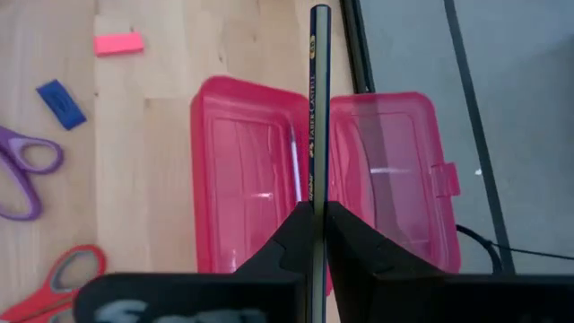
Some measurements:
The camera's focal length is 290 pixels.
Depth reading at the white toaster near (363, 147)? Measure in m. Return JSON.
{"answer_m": null}
